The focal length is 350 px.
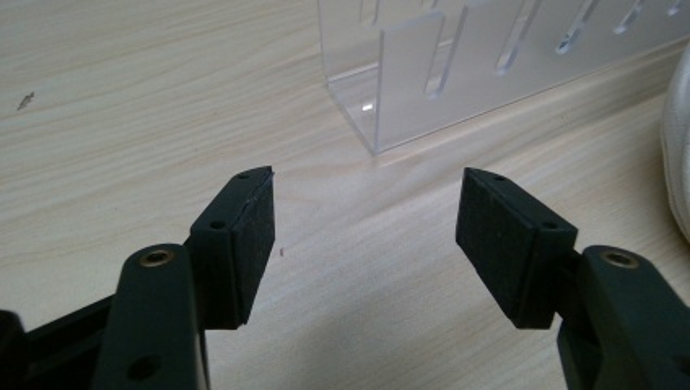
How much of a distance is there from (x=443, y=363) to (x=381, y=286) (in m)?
0.035

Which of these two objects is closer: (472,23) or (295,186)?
(472,23)

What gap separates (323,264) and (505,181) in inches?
3.17

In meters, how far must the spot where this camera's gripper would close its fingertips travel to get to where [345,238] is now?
0.047

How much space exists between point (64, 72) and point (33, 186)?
94mm

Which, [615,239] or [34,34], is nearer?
[615,239]

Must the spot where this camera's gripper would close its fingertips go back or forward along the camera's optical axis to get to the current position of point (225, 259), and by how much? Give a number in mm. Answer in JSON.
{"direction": "back", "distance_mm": 38}

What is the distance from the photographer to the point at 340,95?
0.204m

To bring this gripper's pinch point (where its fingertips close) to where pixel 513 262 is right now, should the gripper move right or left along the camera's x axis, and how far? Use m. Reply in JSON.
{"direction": "right", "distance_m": 0.030}

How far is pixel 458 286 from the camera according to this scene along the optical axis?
0.141 meters

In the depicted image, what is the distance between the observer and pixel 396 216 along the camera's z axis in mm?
160

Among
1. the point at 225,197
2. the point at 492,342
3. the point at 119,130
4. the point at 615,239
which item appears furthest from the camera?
the point at 119,130

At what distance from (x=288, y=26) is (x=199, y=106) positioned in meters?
0.092

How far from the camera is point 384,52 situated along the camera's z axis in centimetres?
13.0

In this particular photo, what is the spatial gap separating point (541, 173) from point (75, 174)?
233 millimetres

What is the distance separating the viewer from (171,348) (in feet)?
0.166

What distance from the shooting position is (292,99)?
206 millimetres

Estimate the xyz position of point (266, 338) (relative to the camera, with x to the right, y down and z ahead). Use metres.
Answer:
(-0.030, 0.054, 0.132)

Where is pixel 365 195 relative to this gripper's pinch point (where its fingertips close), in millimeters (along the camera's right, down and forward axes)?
(0, -2, 55)

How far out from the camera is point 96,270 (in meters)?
0.149

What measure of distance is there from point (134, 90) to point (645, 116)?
0.294 m

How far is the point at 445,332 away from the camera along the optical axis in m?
0.132

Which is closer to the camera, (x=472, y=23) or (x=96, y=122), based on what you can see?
(x=472, y=23)

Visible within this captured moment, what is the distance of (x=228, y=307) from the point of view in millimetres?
78

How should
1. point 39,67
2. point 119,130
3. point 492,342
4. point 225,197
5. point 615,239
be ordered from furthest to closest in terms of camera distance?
point 39,67
point 119,130
point 615,239
point 492,342
point 225,197

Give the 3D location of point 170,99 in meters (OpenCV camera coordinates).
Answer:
(-0.104, -0.057, 0.208)

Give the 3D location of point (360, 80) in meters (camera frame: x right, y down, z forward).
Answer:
(0.009, -0.069, 0.210)
